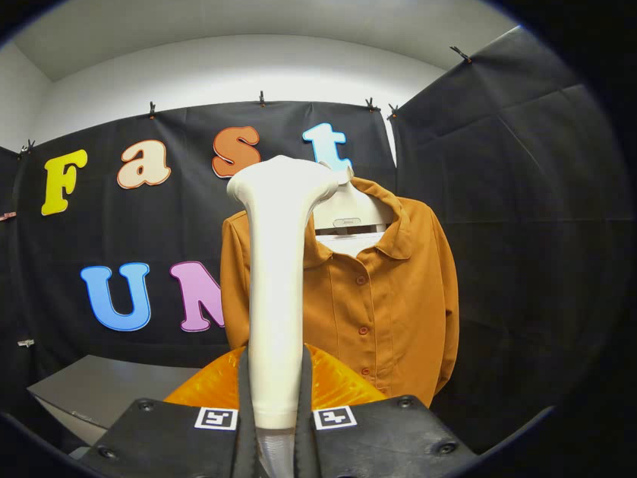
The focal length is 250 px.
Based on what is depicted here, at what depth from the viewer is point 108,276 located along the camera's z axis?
697 millimetres

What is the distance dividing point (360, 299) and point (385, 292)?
0.048 meters

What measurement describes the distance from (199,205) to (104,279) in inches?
20.64

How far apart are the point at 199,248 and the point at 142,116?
74.5 centimetres

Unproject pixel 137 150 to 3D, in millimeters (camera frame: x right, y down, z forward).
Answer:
(-722, -428, 756)

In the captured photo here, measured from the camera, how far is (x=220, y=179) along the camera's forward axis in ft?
2.926

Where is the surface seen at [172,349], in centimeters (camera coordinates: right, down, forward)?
(-55.8, 51.5, 77.1)

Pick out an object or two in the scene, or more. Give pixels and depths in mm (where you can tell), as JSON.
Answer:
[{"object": "white hanger", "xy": [349, 210]}, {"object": "shirt", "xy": [386, 298], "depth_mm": 415}, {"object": "white steamer", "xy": [275, 290], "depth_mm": 124}]

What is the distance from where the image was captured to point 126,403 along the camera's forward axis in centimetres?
27.7

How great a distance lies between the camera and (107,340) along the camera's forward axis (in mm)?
666

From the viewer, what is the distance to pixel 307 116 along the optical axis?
103.8 cm

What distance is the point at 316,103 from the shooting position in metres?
1.058

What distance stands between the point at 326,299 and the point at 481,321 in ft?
2.221

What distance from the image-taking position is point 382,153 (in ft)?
3.828

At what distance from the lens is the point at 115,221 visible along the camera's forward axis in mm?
721

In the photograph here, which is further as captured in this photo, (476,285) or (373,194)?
(476,285)

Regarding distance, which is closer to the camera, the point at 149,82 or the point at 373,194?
the point at 373,194
